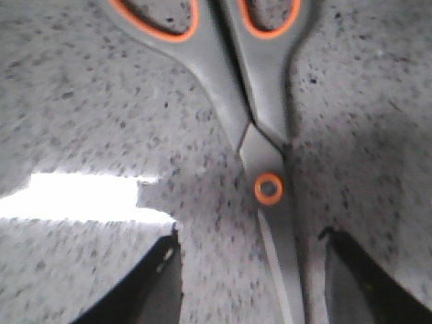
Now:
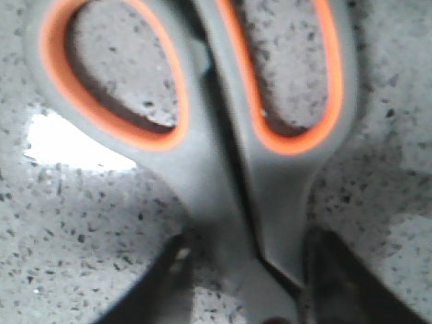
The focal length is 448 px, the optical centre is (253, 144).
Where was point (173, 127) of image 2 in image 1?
[188, 30]
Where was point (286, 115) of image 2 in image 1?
[266, 21]
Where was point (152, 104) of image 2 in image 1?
[172, 19]
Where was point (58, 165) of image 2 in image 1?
[106, 69]
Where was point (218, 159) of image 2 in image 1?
[220, 50]
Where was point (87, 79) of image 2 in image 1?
[129, 2]
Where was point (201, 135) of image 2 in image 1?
[207, 30]
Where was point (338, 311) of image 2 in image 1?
on the gripper
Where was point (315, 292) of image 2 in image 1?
on the gripper
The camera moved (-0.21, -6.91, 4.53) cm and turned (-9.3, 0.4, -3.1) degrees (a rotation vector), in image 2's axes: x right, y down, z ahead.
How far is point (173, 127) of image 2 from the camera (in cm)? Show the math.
Same point in image 1: (188, 30)
Lens distortion: small
With the camera's turn undone = (188, 30) rotated by (9.3, -0.4, 3.1) degrees = (190, -55)
Disparity in y = -55 - 127 = -182 px
Pixels from centre = -55 - 144 = -199 px
Depth = (focal length * move down - pixels from centre * move ahead) / disparity = (448 * (-6.91) - (-199) * 4.53) / (-182) = (-3095.68 - (-901.47)) / (-182) = -2194.21 / (-182) = 12.1 cm
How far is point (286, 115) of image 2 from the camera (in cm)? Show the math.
Same point in image 1: (266, 21)
Lens distortion: small
With the camera's turn undone = (266, 21) rotated by (9.3, -0.4, 3.1) degrees = (273, -61)
Disparity in y = -61 - 115 = -176 px
Pixels from centre = -61 - 144 = -205 px
Depth = (focal length * move down - pixels from centre * move ahead) / disparity = (448 * (-6.91) - (-205) * 4.53) / (-176) = (-3095.68 - (-928.65)) / (-176) = -2167.03 / (-176) = 12.3 cm
